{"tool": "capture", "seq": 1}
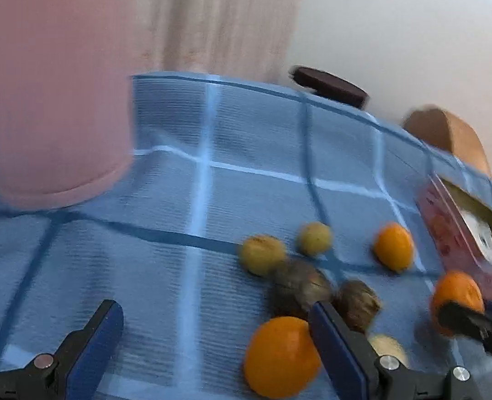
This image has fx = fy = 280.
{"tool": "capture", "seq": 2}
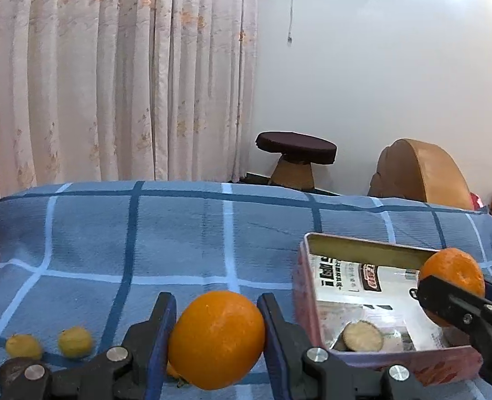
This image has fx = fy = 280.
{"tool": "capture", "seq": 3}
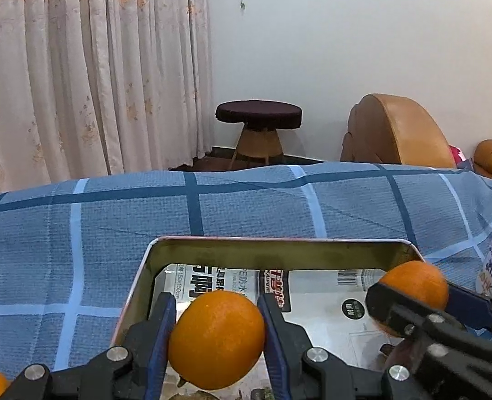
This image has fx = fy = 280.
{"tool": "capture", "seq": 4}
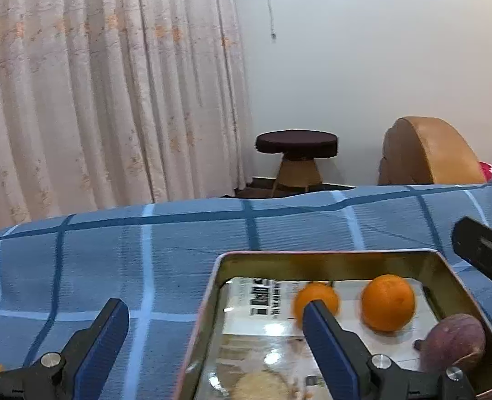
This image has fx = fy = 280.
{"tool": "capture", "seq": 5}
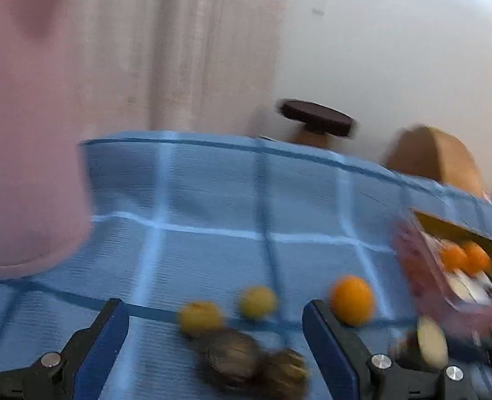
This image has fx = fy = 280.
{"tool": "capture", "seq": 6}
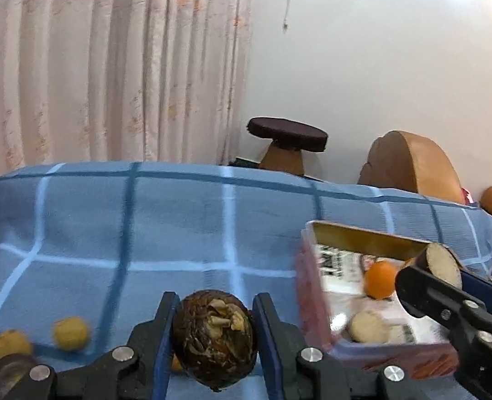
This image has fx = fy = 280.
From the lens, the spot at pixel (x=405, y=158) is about 124.4 cm away.
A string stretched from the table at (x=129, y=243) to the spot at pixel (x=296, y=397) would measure 23.1 cm.
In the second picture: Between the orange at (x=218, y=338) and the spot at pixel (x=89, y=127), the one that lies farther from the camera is the spot at pixel (x=89, y=127).
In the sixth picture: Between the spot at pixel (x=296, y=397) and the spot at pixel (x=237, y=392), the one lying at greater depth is the spot at pixel (x=237, y=392).
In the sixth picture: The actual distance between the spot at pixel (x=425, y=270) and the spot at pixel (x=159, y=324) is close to 12.7 cm.
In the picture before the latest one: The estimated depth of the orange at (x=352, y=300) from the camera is 19.3 cm.
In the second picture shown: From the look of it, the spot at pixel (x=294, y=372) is 7.0 cm from the camera.
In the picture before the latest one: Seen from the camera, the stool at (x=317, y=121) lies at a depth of 194.7 cm.
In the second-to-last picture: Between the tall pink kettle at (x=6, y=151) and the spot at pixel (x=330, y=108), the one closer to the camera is the tall pink kettle at (x=6, y=151).
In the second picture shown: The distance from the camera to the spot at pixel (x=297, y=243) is 30.7 cm.
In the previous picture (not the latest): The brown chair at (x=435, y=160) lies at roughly 118.6 cm from the camera.
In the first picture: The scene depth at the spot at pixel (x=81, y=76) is 14.1 cm.
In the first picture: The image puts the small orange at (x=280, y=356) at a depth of 10.3 cm.
